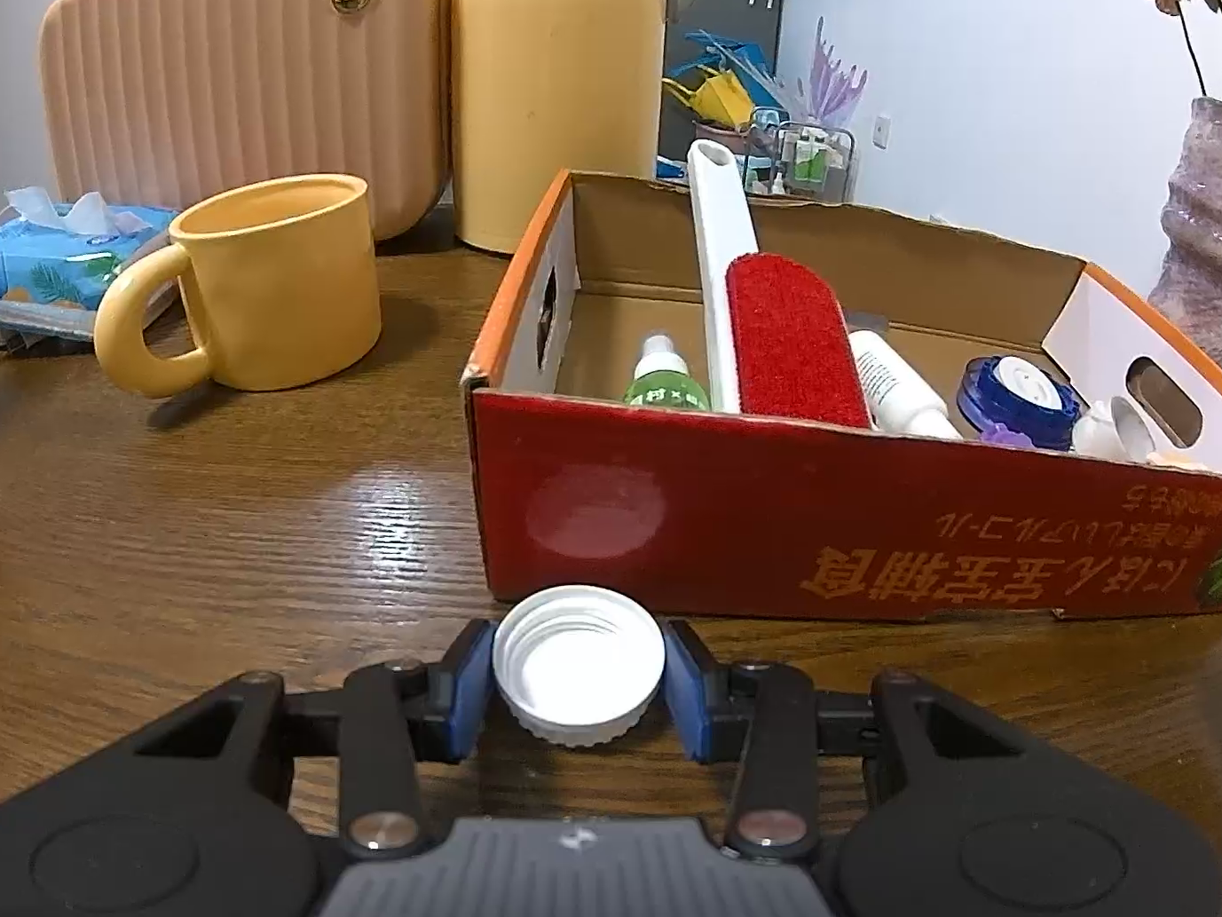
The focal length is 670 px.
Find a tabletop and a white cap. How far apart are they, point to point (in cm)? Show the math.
Tabletop: pixel (184, 520), depth: about 20.8 cm
White cap: pixel (578, 662), depth: about 15.2 cm
Offset in the image plane: about 14.5 cm
Depth offset = 20.8 - 15.2 = 5.6 cm
Distance = sqrt(offset in the image plane^2 + depth offset^2) = sqrt(14.5^2 + 5.6^2) = 15.5 cm
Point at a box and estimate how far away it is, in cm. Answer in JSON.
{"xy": [760, 520], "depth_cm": 15.7}
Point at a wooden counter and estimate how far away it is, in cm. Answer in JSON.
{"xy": [140, 520], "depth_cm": 20.6}
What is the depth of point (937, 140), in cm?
124.6
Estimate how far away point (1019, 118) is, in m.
0.931
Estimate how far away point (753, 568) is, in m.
0.170
